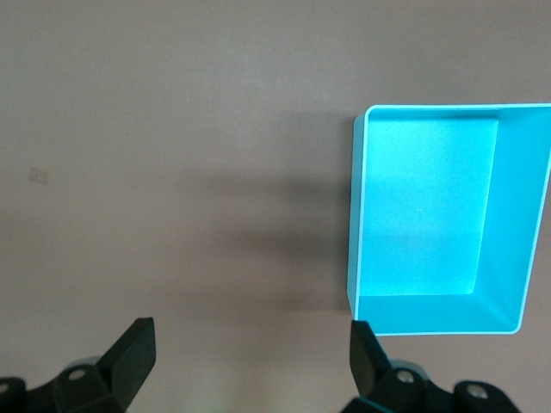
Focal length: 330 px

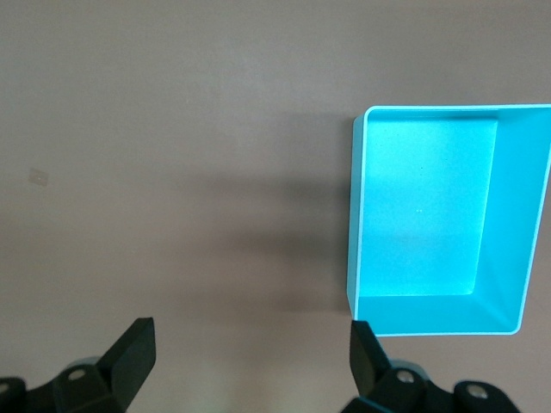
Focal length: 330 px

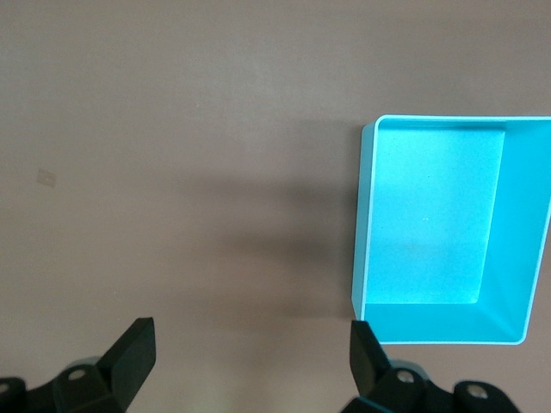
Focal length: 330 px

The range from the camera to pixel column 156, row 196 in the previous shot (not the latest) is 0.530 m.
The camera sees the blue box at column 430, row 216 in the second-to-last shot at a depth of 0.539 m.
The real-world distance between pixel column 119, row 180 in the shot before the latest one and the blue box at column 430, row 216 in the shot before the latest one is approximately 0.501 m.
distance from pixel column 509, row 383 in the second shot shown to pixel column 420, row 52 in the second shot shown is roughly 0.612 m
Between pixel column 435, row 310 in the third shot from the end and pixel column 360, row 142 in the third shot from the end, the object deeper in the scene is pixel column 435, row 310 in the third shot from the end.
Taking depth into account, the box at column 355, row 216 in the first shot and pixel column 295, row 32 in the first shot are 0.278 m apart.
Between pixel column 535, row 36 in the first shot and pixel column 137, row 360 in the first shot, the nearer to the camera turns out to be pixel column 137, row 360 in the first shot.
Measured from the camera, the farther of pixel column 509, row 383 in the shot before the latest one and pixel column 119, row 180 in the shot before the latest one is pixel column 509, row 383 in the shot before the latest one.
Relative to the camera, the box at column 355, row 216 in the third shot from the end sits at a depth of 0.485 m.
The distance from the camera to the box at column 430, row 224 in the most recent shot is 0.542 m.
